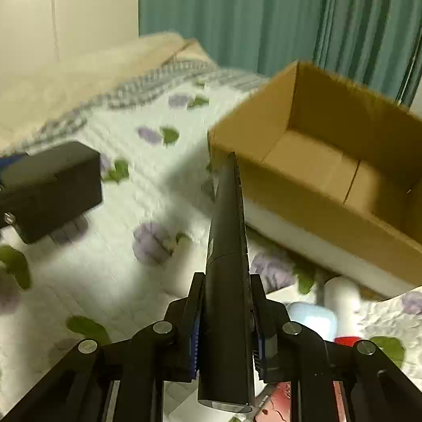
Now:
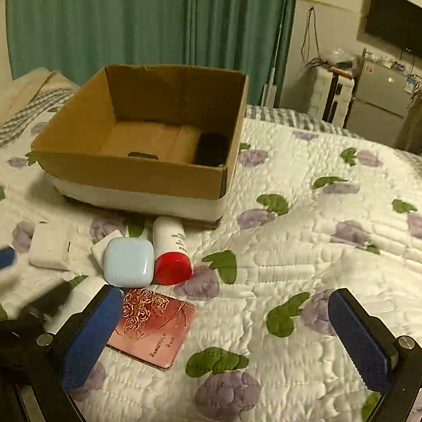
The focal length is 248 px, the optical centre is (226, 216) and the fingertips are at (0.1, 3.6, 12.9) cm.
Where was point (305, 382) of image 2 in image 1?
out of view
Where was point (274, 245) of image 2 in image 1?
out of view
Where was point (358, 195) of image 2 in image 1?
out of view
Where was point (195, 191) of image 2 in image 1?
[402, 271]
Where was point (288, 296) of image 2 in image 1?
out of view
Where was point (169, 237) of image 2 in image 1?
[353, 312]
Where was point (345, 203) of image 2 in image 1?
out of view
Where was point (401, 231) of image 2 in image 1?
out of view
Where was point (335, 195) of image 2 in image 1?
out of view
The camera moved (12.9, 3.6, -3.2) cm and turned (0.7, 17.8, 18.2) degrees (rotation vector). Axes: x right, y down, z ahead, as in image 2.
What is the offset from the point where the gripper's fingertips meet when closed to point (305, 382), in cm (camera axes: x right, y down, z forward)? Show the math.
Same point in image 1: out of view, so can't triangulate
Estimated depth ~ 13.3 cm
Right of the camera ~ 5.3 cm
Down from the camera ~ 11.2 cm
From the fingertips = (right, down, depth) - fingertips = (5.3, 11.2, 13.3) - (0.1, 3.6, 12.9) = (5.2, 7.6, 0.4) cm
Is that point where the fingertips would close? no
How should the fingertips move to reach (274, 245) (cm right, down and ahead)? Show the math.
Same point in image 1: out of view, so can't triangulate
Estimated depth ~ 23.3 cm
Right of the camera = (x - centre x) * depth / focal length = (274 - 226) * 23.3 / 248 = 4.5 cm
Down from the camera = (y - centre y) * depth / focal length = (245 - 216) * 23.3 / 248 = 2.7 cm
From the fingertips = (right, down, depth) - fingertips = (4.5, 2.7, 23.3) - (0.1, 3.6, 12.9) = (4.4, -0.9, 10.4) cm
Is that point where the fingertips would close? no
